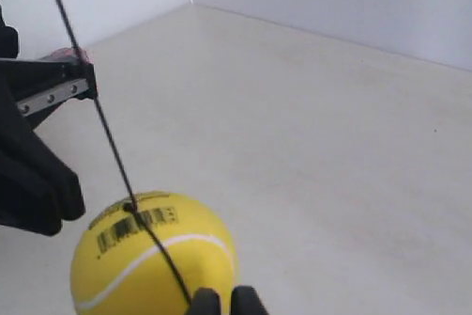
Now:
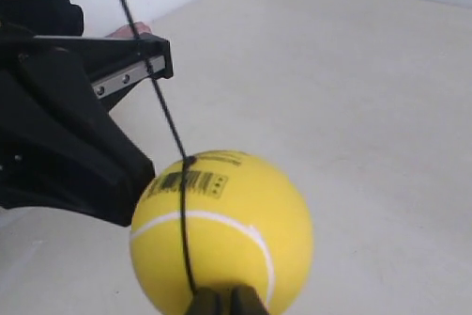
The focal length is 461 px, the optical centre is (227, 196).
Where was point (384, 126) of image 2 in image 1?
[311, 156]
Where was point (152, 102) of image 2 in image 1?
[90, 127]
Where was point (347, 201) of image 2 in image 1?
[279, 226]
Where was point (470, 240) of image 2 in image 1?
[385, 260]
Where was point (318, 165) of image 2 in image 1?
[252, 192]
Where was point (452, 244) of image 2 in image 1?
[370, 264]
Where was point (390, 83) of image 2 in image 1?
[316, 116]
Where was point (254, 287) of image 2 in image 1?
moved
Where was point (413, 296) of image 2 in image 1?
[336, 312]
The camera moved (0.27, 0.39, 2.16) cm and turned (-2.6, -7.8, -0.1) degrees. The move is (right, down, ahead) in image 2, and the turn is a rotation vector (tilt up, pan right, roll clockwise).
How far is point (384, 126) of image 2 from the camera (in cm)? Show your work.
Same point in image 1: (311, 156)
Lens distortion: small
Without the rotation = (311, 156) rotated by (2.6, 7.8, 0.1) degrees = (379, 133)
Shift in y = 133 − 126 = 7 px, too small to triangulate
Depth by eye ≈ 46.6 cm
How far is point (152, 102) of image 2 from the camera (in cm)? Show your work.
Same point in image 1: (90, 127)
Lens distortion: small
Without the rotation = (90, 127) rotated by (2.6, 7.8, 0.1) degrees = (155, 108)
Shift in y = 108 − 102 = 6 px, too small to triangulate
Depth by eye ≈ 64.6 cm
